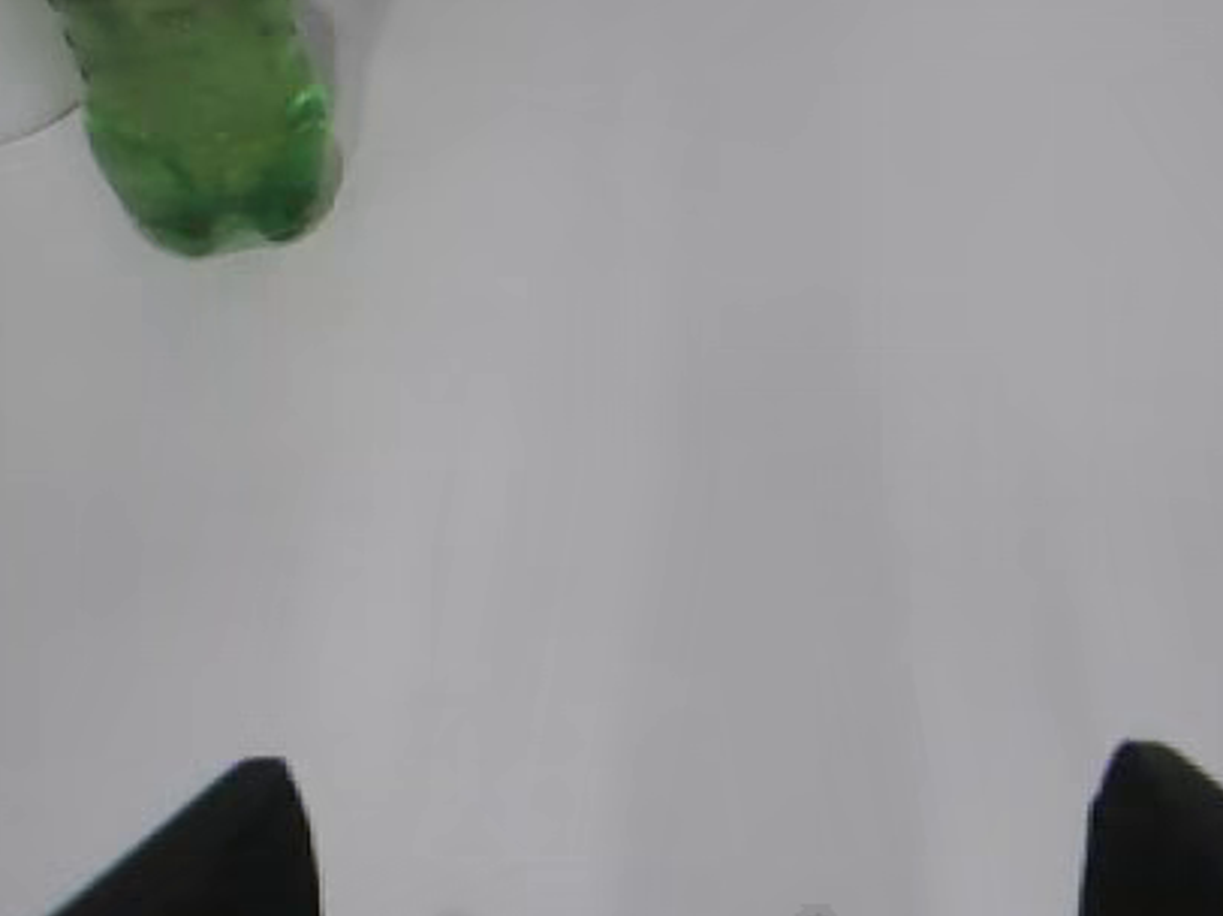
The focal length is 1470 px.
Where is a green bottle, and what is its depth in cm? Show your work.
Location: (209, 109)
Endpoints: (87, 81), (297, 27)
Size in the image = √((297 - 87)² + (81 - 27)²) = 217 px
Physical size ≈ 4.3 cm
Depth = focal length · physical size / size in the image = 1470 · 4.3 / 217 = 29.1 cm
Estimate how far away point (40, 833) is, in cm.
26.2
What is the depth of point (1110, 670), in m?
0.29
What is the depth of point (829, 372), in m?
0.33
